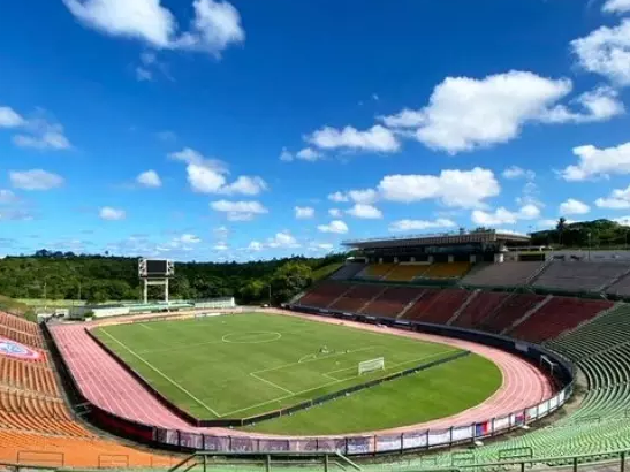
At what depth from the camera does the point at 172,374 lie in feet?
111

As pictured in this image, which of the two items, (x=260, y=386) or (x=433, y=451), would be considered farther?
(x=260, y=386)

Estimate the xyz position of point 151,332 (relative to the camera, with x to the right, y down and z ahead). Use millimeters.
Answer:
(-19671, 11864, 52801)

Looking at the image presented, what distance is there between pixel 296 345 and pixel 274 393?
1519 cm

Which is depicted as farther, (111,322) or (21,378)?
(111,322)

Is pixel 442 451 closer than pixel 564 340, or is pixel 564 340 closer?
pixel 442 451

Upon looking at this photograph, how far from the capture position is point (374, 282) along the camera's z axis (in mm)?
73275

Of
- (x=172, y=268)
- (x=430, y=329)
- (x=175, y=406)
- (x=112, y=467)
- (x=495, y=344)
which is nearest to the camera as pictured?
(x=112, y=467)

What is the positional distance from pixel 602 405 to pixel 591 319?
18.9 metres

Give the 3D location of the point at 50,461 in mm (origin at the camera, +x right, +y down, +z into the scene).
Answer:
(-9212, 7907, 14978)

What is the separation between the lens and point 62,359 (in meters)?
38.0

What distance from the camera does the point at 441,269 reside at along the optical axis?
66975mm

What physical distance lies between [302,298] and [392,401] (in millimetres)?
51589

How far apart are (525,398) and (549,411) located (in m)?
3.87

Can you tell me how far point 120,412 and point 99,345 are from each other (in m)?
21.1

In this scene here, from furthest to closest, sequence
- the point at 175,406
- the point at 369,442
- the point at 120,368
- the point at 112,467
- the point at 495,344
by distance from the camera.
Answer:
the point at 495,344
the point at 120,368
the point at 175,406
the point at 369,442
the point at 112,467

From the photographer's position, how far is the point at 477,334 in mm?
45363

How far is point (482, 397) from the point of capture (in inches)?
1094

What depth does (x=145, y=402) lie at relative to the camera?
2802 cm

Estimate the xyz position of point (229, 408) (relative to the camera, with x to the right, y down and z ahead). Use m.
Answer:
(-5.25, 10.77, 26.48)

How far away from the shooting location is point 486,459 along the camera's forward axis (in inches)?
592

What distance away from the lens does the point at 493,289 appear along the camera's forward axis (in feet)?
179

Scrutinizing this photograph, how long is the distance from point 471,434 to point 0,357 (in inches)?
1265
